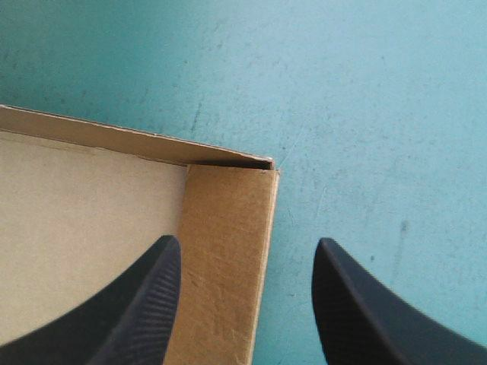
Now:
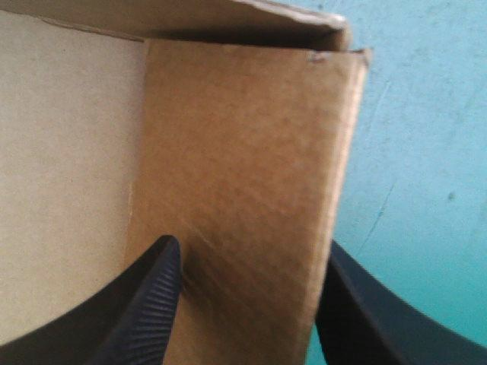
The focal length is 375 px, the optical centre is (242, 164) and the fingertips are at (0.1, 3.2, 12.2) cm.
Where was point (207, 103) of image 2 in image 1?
[219, 192]
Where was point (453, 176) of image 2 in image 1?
[371, 245]
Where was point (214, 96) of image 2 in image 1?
[223, 188]
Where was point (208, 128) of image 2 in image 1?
[220, 203]
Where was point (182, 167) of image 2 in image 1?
[206, 225]
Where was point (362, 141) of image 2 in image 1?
[313, 222]
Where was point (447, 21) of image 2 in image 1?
[354, 155]
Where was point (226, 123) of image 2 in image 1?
[229, 200]
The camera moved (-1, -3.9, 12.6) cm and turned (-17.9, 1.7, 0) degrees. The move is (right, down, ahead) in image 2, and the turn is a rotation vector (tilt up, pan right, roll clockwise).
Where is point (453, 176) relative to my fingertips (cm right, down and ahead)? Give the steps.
Match in image 1: (371, 245)
Lens distortion: small
Without the rotation = (371, 245) rotated by (17.9, -1.7, 0) degrees = (356, 126)
Shift in x = 356 − 453 = -97 px
Pixels from centre = 356 − 242 = 114 px
Depth = (focal length × move right − pixels from centre × move ahead) ÷ shift = (375 × (-1) − 114 × 12.6) ÷ (-97) = (-375 − 1436.4) ÷ (-97) = -1811.4 ÷ (-97) = 18.7 cm
Right of the camera ≈ 10.3 cm
Down from the camera ≈ 0.6 cm
Offset = (right, down, depth) − fingertips = (10.3, 0.6, 18.7) − (0.1, 3.2, 12.2) = (10.2, -2.6, 6.5) cm
Between the fingers? no
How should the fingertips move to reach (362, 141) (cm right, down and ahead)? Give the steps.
Match in image 1: (313, 222)
Lens distortion: small
Without the rotation = (313, 222) rotated by (17.9, -1.7, 0) degrees = (302, 104)
Shift in x = 302 − 362 = -60 px
Pixels from centre = 302 − 242 = 60 px
Depth = (focal length × move right − pixels from centre × move ahead) ÷ shift = (375 × (-1) − 60 × 12.6) ÷ (-60) = (-375 − 756) ÷ (-60) = -1131 ÷ (-60) = 18.9 cm
Right of the camera = (x − centre x) × depth ÷ focal length = (362 − 242) × 18.9 ÷ 375 = 6.0 cm
Down from the camera = (y − centre y) × depth ÷ focal length = (141 − 164) × 18.9 ÷ 375 = -1.2 cm
Offset = (right, down, depth) − fingertips = (6.0, -1.2, 18.9) − (0.1, 3.2, 12.2) = (5.9, -4.4, 6.7) cm
Between the fingers? no
